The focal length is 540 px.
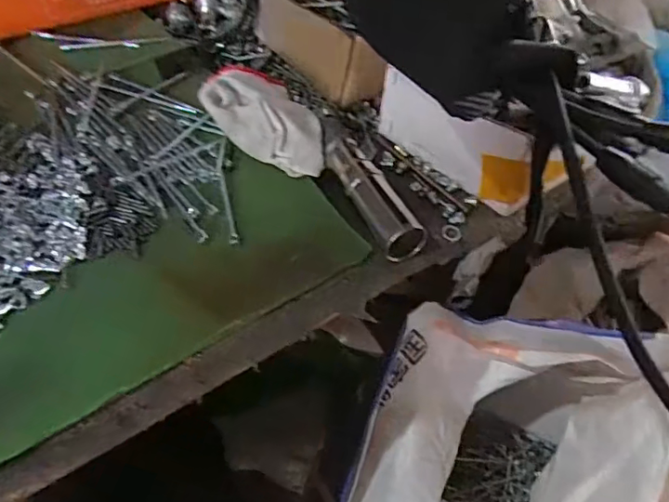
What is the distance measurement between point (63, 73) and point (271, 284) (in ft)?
0.85

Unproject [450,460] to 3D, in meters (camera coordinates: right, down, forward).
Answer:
(0.108, 0.196, 0.508)

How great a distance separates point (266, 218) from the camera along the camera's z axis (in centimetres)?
35.5

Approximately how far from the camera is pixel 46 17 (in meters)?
0.47

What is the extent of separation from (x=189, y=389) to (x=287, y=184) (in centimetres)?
15.0

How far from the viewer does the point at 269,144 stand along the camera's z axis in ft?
1.19

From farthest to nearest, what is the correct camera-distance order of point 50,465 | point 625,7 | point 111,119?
1. point 625,7
2. point 111,119
3. point 50,465

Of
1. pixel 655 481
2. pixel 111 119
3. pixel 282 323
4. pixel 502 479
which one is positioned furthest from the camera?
pixel 502 479

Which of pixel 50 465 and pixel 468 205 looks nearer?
pixel 50 465

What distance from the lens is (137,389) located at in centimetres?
28.2

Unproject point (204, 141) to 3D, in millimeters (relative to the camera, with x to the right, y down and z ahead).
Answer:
(-93, -78, 389)

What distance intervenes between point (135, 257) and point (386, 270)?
0.15 metres

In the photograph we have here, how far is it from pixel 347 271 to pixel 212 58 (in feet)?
0.74

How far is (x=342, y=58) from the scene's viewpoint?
0.40 m

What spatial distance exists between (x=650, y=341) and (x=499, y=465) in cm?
38.9

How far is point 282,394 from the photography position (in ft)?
2.08

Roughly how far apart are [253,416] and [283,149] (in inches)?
14.53

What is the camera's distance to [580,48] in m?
0.40

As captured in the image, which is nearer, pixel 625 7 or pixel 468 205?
pixel 468 205

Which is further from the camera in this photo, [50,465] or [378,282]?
[378,282]

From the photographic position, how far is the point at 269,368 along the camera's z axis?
0.62 metres

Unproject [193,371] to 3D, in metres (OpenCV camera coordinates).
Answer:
(-0.076, 0.065, 0.292)

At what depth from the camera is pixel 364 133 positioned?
0.41 metres
